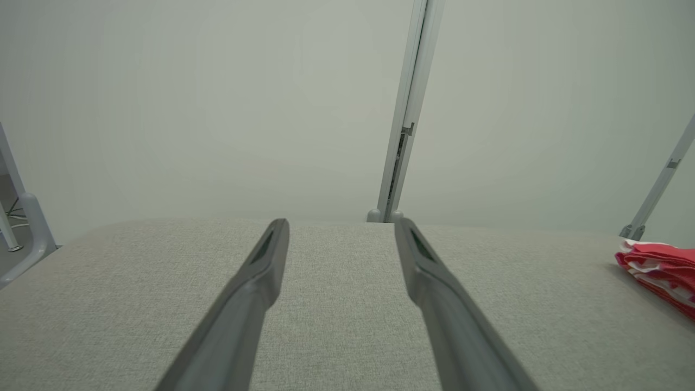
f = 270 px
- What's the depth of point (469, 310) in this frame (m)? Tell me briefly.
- Estimated at 0.066 meters.
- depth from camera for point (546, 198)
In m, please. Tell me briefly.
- 0.872 meters.
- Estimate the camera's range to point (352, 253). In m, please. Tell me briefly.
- About 0.356 meters from the camera.
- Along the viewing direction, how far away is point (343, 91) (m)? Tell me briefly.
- Maybe 0.665 meters.
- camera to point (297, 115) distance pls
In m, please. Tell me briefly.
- About 0.673 meters from the camera.
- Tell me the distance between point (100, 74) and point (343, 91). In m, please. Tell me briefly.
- Looks like 0.563 meters.
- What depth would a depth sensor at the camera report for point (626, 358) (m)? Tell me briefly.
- Approximately 0.247 meters.
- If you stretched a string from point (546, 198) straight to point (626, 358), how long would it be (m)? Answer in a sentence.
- My estimate is 0.758 meters.
